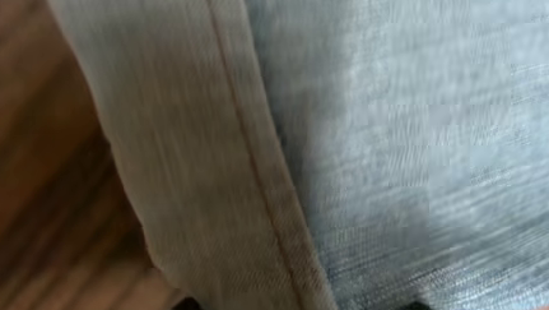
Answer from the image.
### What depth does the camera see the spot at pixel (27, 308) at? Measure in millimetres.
107

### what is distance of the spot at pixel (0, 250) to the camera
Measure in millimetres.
103

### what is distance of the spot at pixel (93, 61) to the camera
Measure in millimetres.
93

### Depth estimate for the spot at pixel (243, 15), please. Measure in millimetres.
92

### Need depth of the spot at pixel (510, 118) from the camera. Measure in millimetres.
111

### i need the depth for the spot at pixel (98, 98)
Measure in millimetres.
95

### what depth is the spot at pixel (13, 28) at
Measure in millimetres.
92

